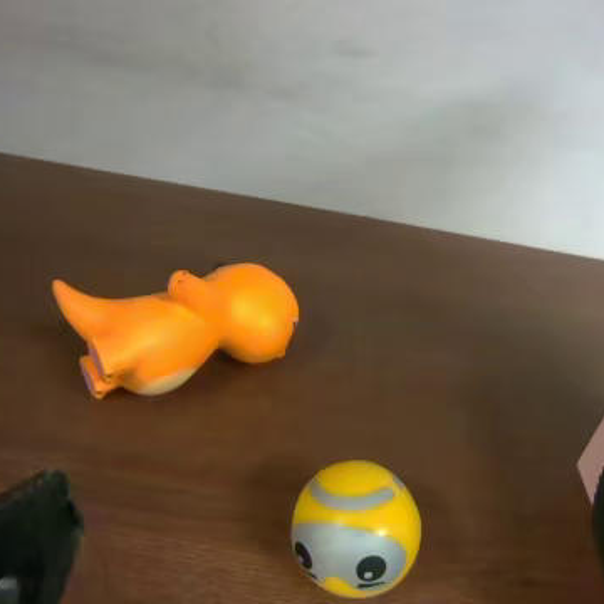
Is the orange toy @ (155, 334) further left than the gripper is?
Yes
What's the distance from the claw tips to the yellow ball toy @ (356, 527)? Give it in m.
About 0.143m
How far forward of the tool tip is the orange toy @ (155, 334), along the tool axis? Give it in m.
About 0.196m
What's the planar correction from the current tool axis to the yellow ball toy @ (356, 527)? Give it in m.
Right: 0.007m; down: 0.110m
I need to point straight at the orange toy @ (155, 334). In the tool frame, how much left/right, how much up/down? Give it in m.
Left: 0.105m; down: 0.078m
